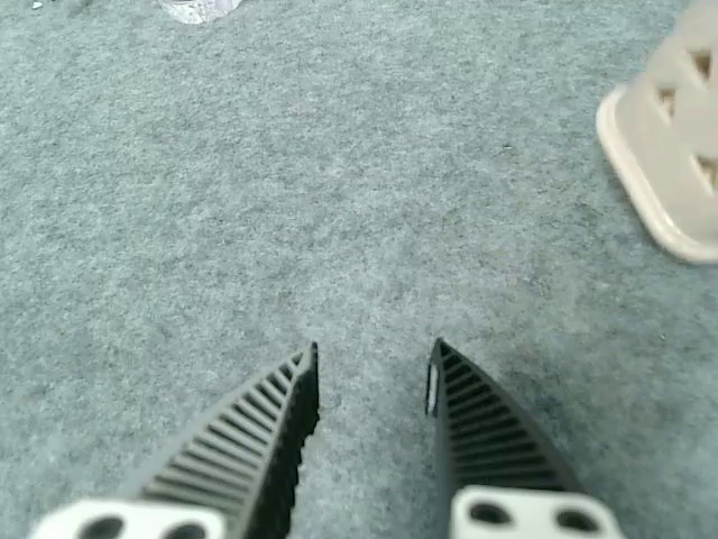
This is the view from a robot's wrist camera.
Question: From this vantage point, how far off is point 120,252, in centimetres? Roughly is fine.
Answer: Depth: 21 cm.

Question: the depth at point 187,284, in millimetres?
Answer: It's 201 mm away.

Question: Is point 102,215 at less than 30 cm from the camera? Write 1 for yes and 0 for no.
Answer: 1

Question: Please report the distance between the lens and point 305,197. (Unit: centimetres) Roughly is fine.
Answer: I'd estimate 21 cm.

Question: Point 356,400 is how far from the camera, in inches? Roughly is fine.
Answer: It's about 7 in away.

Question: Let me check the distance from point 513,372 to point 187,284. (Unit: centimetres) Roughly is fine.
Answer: Roughly 13 cm.

